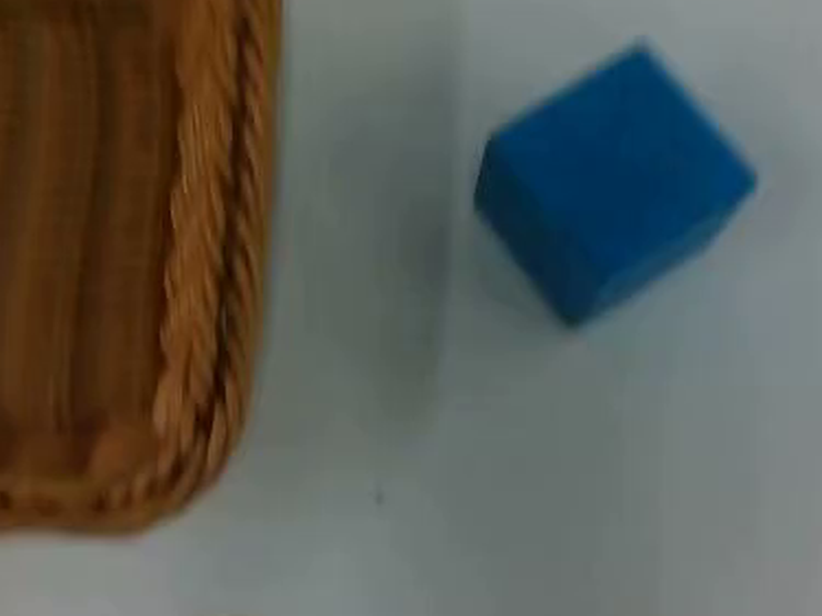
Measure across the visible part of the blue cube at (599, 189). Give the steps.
Physical span ≈ 6.4 cm
Edge pixels: (512, 255), (703, 111)
Apparent span = √((703 − 512)² + (255 − 111)²) = 239 px
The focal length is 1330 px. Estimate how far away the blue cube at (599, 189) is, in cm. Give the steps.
Distance from the camera = focal length × physical span ÷ apparent span = 1330 × 6.4 ÷ 239 = 35.6 cm
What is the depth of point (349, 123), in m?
0.398
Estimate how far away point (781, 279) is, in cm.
38.3
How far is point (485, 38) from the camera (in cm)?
40.6
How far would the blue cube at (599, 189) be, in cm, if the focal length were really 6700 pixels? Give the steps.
Distance from the camera = focal length × physical span ÷ apparent span = 6700 × 6.4 ÷ 239 = 179.4 cm
